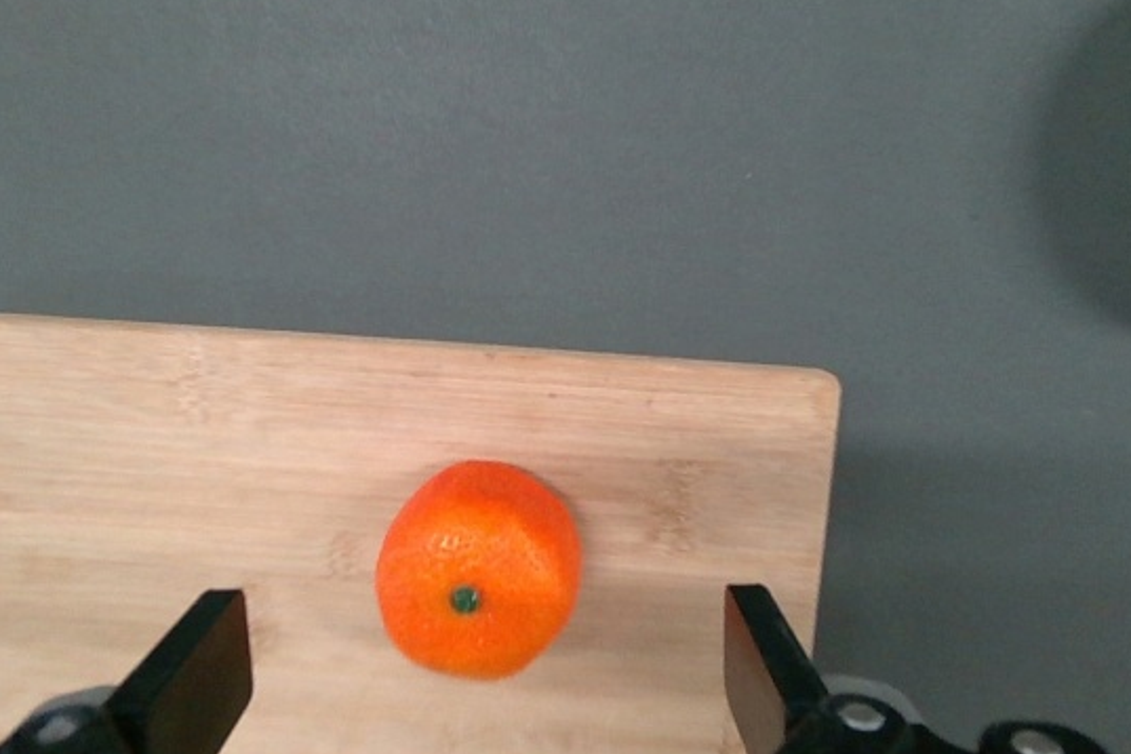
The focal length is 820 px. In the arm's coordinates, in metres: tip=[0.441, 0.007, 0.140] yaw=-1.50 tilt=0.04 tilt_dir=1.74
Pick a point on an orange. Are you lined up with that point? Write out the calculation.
Orange: pixel (479, 569)
Going straight down, the gripper lands at: (523, 483)
Offset right in the picture ≈ -0.012 m
Offset up in the picture ≈ -0.020 m
Picture right, in the arm's axes = (cos(yaw), sin(yaw)) = (cos(-1.50), sin(-1.50)) = (0.071, -0.997)
Picture up, in the arm's axes = (-sin(yaw), cos(yaw)) = (0.997, 0.071)
Move = offset right × picture right + offset up × picture up = -0.012 × (0.071, -0.997) + (-0.020) × (0.997, 0.071) = (-0.021, 0.011) m
Goal = tip + move = (0.441, 0.007) + (-0.021, 0.011) = (0.420, 0.018) m
Length of the move = √((-0.021)² + 0.011²) = 0.024 m
Lined up (within 0.02 m)? 0.024 ≥ 0.02, so no
